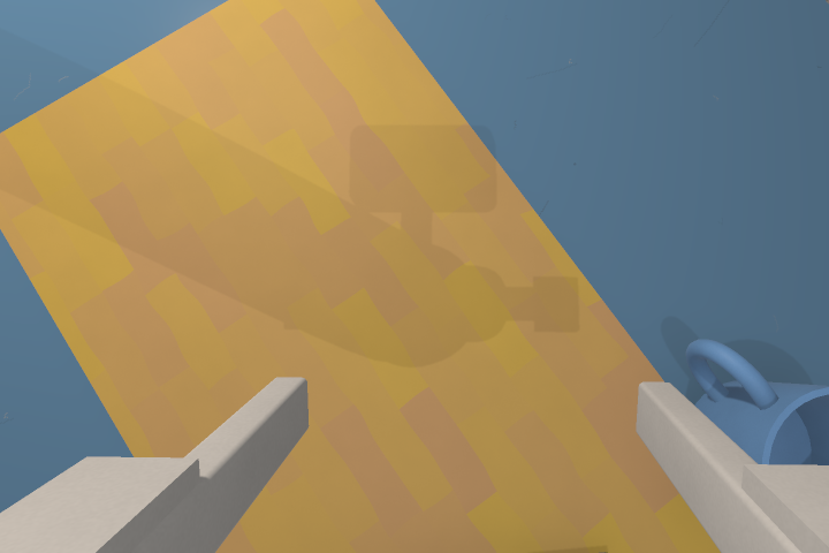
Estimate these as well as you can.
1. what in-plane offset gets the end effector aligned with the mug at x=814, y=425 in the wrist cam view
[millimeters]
190 millimetres to the right, 65 millimetres down
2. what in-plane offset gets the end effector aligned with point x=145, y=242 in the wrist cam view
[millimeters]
198 millimetres to the left, 35 millimetres up
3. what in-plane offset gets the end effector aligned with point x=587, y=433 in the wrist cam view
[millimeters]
65 millimetres to the right, 73 millimetres down
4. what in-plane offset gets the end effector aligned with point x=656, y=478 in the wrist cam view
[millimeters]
104 millimetres to the right, 97 millimetres down
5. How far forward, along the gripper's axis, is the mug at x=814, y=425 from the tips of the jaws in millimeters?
124 millimetres
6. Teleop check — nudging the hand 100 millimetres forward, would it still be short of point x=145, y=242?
Yes
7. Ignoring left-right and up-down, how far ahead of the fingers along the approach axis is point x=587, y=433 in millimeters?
132 millimetres
